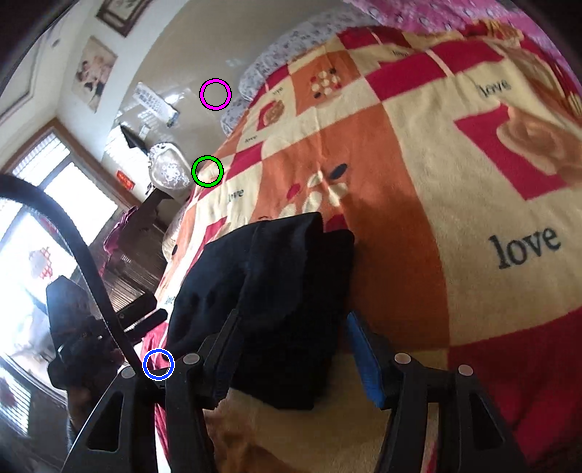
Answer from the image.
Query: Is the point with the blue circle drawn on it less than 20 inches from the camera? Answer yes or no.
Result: yes
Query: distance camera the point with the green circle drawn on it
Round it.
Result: approx. 32 inches
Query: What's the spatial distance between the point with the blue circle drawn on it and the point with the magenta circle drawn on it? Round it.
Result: approx. 65 inches
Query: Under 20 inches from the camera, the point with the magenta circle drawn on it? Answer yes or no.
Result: no
